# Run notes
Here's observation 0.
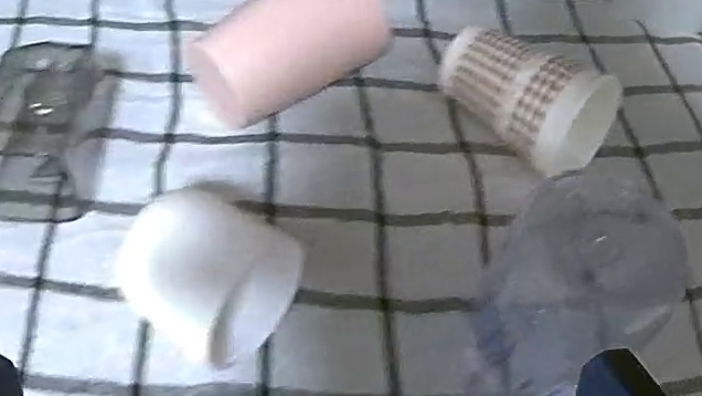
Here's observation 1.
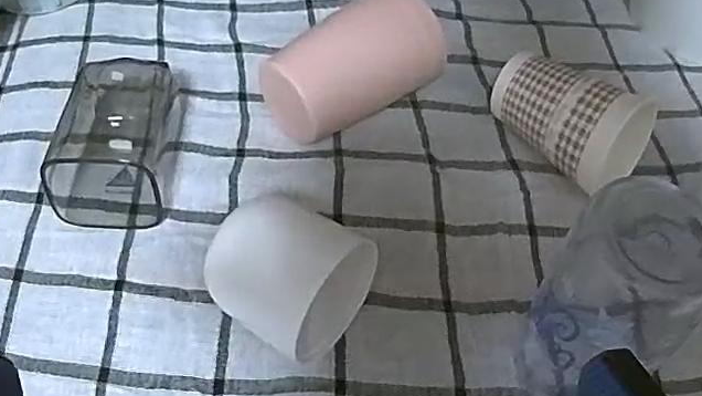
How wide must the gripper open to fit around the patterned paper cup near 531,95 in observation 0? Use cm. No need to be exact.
roughly 6 cm
